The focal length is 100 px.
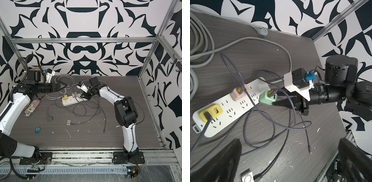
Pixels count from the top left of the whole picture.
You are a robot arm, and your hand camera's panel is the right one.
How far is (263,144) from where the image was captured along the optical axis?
36.7 cm

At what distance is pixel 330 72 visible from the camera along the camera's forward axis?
23.3 centimetres

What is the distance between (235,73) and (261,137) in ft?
0.76

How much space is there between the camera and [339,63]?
0.721ft

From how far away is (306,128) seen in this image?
0.50 metres

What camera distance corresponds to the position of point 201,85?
31.2 centimetres

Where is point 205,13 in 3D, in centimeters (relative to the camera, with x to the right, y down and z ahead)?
(-27.3, -26.5, 38.3)

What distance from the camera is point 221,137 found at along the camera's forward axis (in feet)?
1.01

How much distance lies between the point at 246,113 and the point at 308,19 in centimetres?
61.3

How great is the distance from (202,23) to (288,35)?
42.2 cm

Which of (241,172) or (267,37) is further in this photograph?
(267,37)

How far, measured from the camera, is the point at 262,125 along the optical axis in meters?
0.38

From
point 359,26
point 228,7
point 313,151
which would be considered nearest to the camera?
point 228,7

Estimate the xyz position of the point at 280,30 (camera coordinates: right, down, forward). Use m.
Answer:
(-0.003, -0.347, 0.613)

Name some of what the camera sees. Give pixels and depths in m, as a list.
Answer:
- green charger (266, 98): 0.286 m

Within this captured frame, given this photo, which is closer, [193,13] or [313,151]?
[193,13]

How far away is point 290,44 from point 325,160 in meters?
0.64

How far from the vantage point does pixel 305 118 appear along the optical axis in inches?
20.36
